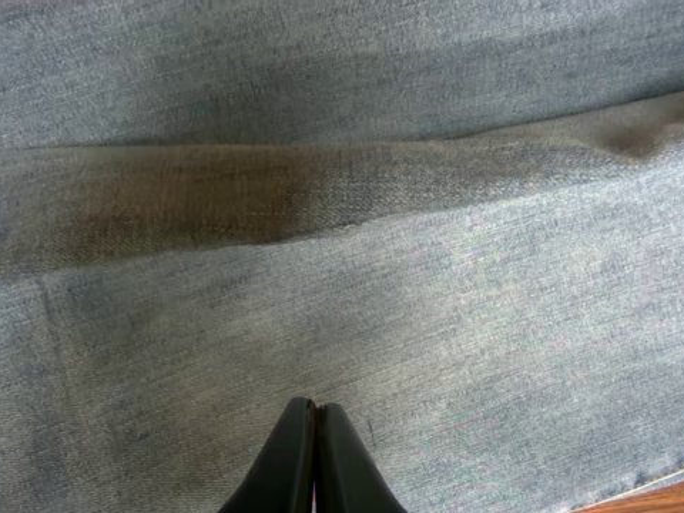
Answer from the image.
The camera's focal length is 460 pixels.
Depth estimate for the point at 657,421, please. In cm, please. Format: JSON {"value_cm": 18.3}
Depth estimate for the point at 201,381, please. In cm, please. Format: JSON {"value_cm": 15.5}
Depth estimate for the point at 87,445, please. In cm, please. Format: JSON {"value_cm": 15.3}
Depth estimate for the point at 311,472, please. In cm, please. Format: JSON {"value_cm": 7.4}
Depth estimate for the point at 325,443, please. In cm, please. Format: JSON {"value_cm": 7.2}
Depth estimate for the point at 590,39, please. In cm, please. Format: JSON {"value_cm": 15.9}
